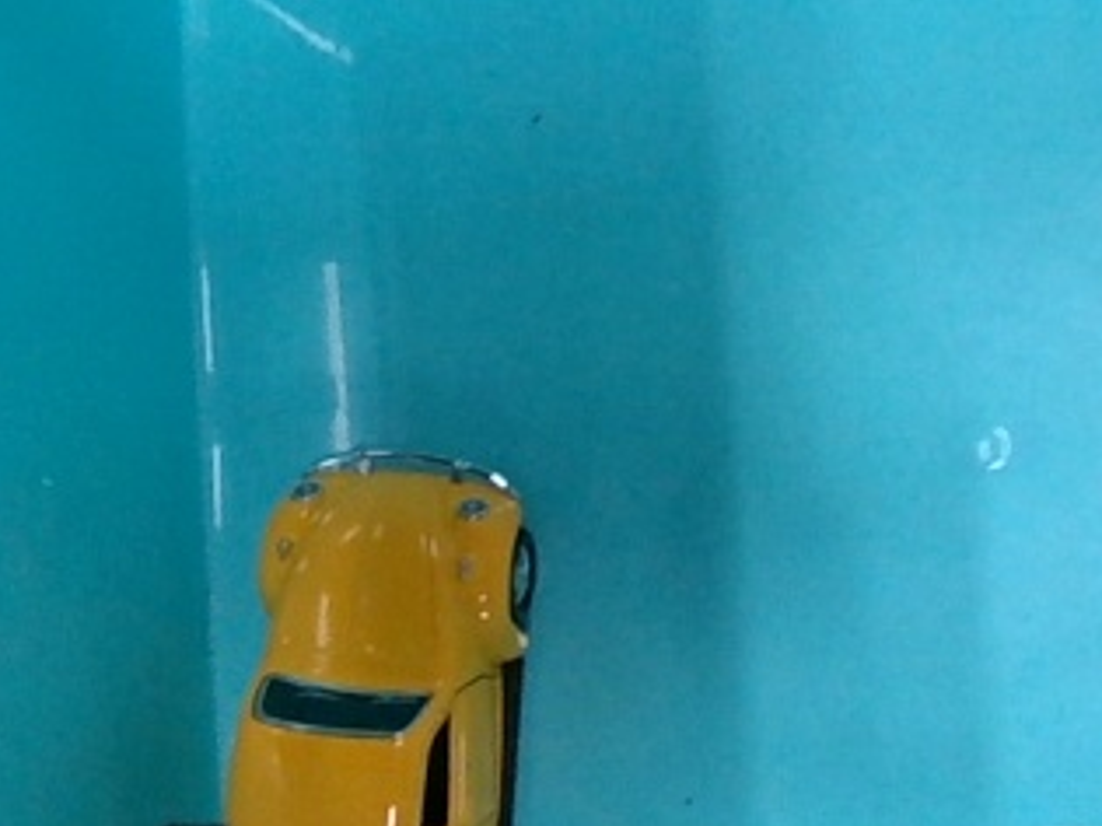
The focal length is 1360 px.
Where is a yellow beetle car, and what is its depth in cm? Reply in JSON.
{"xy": [376, 754], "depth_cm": 22.4}
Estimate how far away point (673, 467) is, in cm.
25.7
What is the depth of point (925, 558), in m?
0.251
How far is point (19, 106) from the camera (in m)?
0.225
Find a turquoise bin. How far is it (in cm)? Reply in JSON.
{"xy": [1058, 71], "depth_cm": 24.8}
